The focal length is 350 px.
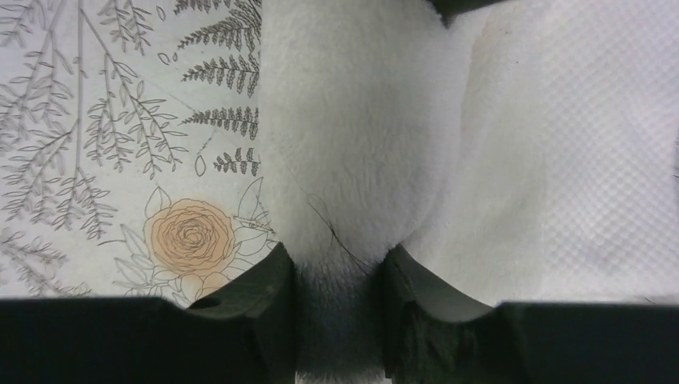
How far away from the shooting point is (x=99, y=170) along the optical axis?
0.488ft

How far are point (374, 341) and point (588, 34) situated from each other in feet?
0.510

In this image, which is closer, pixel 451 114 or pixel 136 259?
pixel 451 114

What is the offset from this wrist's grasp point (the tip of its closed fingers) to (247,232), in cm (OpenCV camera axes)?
(-4.5, 0.0, 1.9)

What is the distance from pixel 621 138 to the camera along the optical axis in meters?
0.158

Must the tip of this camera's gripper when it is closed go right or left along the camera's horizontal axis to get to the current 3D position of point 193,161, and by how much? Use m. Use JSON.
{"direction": "left", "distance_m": 0.066}

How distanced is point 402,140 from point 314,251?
4.8 centimetres

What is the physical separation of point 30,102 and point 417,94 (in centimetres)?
15.1

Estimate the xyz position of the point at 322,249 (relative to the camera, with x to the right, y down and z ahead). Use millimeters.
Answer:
(-7, 18, 116)

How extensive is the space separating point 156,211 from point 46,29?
8.1cm

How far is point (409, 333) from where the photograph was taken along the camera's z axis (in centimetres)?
7.6

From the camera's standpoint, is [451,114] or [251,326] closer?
[251,326]

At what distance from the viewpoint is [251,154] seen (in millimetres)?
158

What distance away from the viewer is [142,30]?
13.7 centimetres

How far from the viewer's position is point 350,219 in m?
0.116

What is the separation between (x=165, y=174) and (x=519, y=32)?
164mm

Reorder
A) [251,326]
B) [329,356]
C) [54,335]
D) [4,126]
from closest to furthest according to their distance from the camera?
[54,335] < [251,326] < [329,356] < [4,126]

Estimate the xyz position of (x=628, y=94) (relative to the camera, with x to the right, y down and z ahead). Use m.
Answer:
(0.129, -0.046, 0.155)

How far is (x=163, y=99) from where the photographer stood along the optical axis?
0.145m

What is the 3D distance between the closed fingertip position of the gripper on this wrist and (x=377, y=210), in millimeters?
37

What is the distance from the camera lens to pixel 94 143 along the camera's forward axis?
0.145m

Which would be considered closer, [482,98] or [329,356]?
[329,356]

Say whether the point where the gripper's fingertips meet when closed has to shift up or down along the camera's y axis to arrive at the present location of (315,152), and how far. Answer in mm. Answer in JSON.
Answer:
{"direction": "up", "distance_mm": 32}

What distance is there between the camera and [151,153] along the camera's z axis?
15.0 centimetres

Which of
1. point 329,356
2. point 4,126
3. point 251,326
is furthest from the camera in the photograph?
point 4,126

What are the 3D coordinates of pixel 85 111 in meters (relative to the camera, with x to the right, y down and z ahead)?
(-0.106, -0.035, 0.141)

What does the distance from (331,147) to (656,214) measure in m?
0.168
